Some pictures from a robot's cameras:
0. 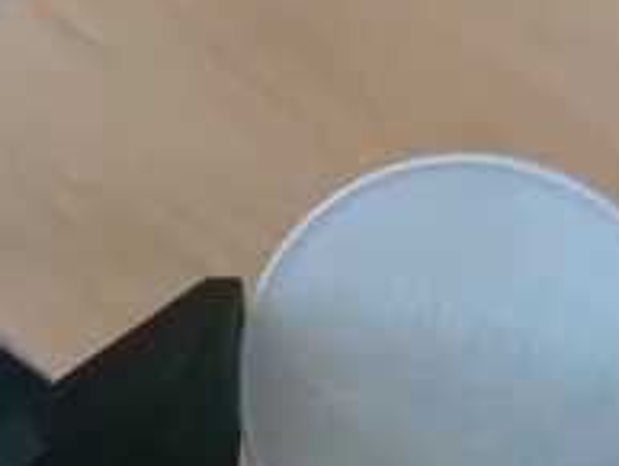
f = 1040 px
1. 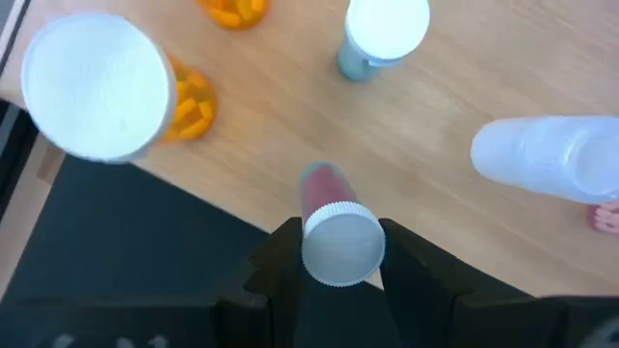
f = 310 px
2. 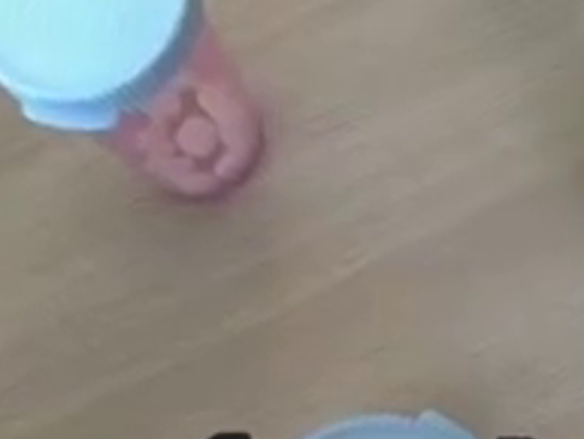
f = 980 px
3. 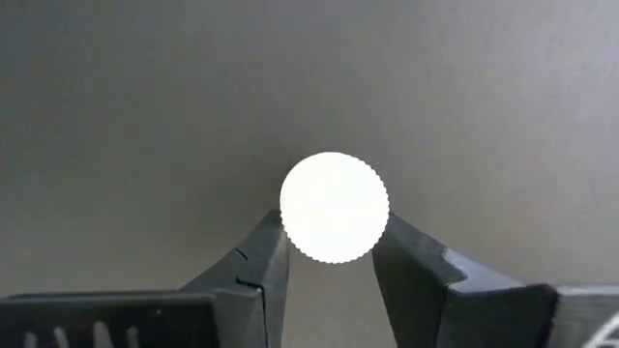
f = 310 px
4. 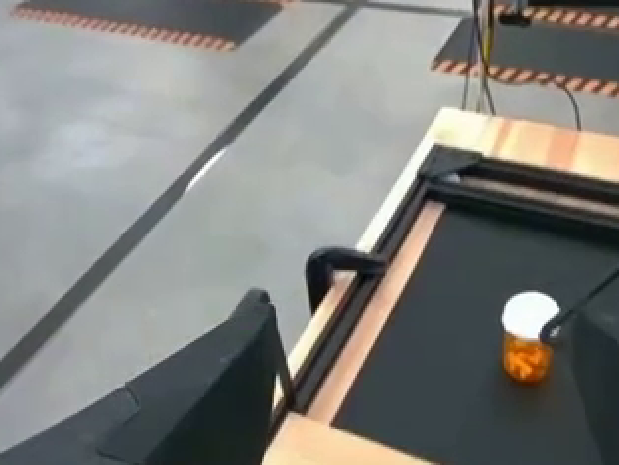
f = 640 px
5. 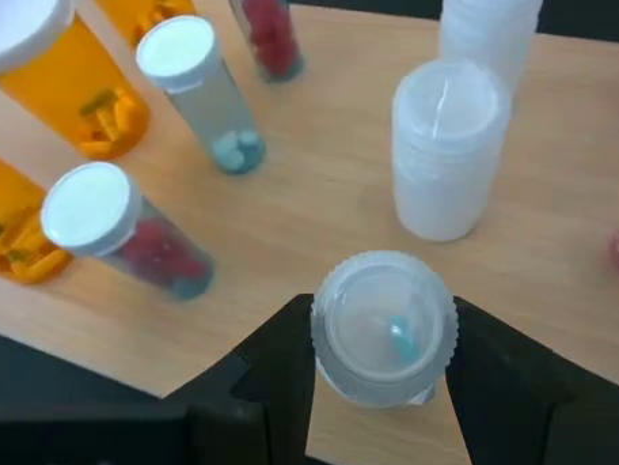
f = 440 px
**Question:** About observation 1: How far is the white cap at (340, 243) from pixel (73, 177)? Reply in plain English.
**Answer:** Measured point to point, the white cap at (340, 243) and pixel (73, 177) are 0.199 m apart.

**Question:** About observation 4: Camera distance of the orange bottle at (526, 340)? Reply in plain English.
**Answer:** The z-distance from the camera to the orange bottle at (526, 340) is 0.492 m.

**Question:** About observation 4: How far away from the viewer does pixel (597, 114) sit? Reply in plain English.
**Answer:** From where the picture was taken, pixel (597, 114) is about 2.071 m away.

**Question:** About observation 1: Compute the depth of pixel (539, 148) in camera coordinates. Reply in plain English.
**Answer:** Seen from the camera, pixel (539, 148) lies at a depth of 0.120 m.

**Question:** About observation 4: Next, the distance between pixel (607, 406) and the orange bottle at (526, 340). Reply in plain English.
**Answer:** Between pixel (607, 406) and the orange bottle at (526, 340), the distance is 0.428 m.

